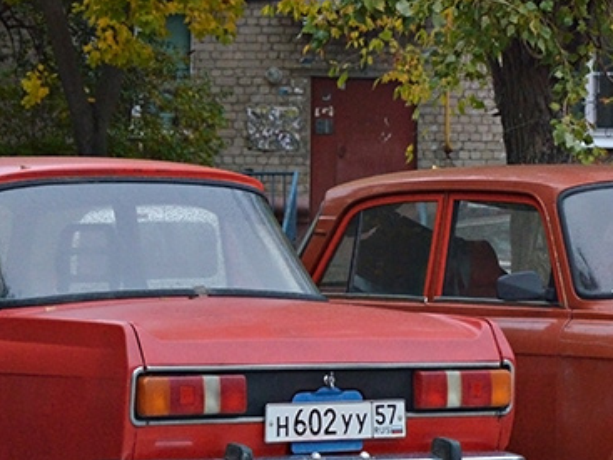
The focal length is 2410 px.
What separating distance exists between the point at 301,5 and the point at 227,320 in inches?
743

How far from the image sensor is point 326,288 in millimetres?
10896

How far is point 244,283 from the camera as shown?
847 cm

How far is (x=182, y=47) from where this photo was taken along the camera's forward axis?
108ft

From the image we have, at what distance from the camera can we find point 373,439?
7.81 metres

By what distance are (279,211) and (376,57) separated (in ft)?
8.38

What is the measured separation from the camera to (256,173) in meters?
33.6

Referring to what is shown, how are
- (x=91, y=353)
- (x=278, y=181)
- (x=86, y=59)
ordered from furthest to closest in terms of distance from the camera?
(x=278, y=181) > (x=86, y=59) > (x=91, y=353)

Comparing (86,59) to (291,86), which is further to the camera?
(291,86)

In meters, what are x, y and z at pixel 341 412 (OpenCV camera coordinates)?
(0.11, 0.58, 7.73)

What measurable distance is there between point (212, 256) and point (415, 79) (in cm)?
1592

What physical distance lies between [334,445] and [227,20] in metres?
18.7

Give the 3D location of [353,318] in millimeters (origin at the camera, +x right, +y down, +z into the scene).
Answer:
(158, 299, 8137)

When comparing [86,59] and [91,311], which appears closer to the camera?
[91,311]

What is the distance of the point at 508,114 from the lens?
55.2 ft

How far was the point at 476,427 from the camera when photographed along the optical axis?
8.08 metres

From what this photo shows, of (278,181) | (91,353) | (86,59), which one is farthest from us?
(278,181)

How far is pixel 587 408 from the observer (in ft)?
30.7

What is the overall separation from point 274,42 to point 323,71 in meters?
0.79

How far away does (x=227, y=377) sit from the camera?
7.46 metres

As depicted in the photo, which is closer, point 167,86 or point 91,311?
point 91,311

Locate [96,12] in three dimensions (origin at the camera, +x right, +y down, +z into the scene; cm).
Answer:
(-217, -224, 2491)

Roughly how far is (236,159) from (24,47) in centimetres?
400
